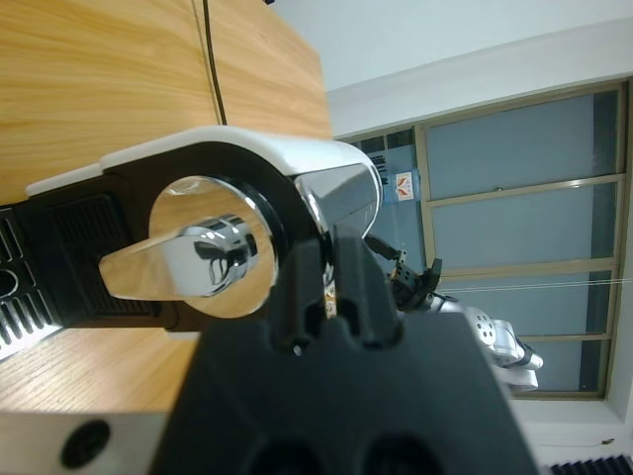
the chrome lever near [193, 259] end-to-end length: 6 cm
